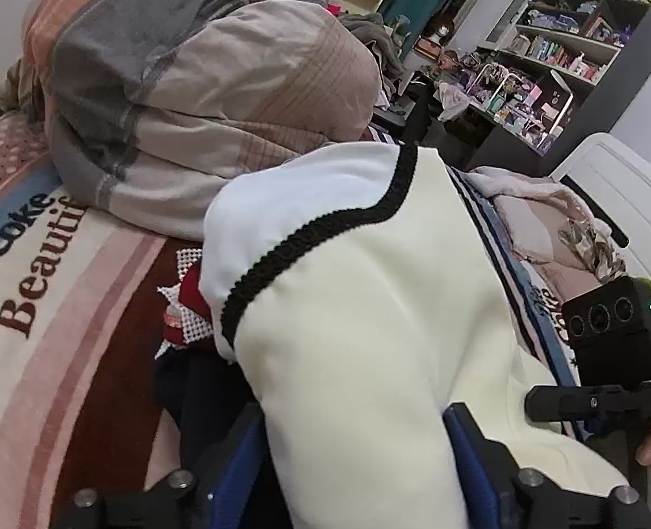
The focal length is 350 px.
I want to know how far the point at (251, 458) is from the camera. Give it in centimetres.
around 9.0 cm
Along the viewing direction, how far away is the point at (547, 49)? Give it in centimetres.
around 160.0 cm
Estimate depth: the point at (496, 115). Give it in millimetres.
around 1484 mm
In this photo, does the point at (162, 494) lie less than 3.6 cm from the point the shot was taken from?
no
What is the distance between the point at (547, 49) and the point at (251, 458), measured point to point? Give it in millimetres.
around 2553 mm
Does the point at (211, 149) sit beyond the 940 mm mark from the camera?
no
